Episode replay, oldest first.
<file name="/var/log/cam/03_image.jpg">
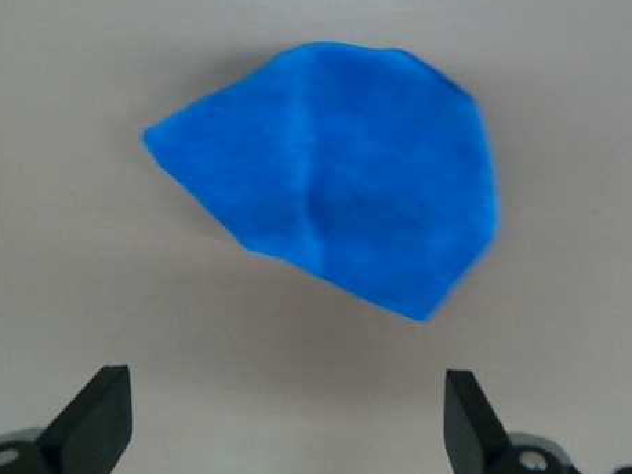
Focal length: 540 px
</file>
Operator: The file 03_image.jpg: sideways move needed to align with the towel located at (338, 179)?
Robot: 2.1 centimetres to the right.
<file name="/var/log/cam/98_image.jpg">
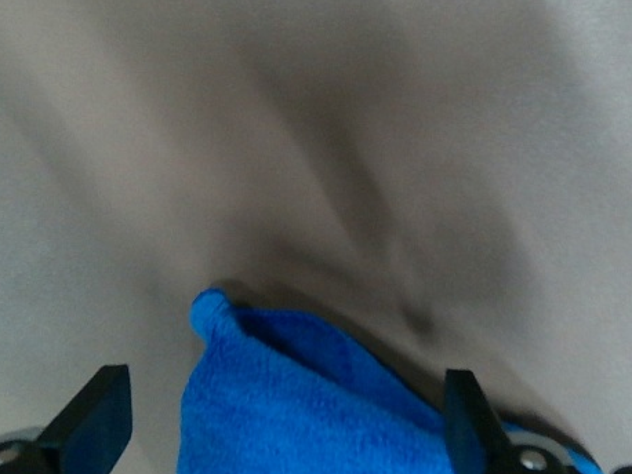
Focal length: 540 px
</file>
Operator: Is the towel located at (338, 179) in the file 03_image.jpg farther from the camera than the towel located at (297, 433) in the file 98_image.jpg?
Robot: Yep.
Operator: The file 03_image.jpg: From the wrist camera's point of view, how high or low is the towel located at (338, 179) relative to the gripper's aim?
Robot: 3.7 centimetres up.
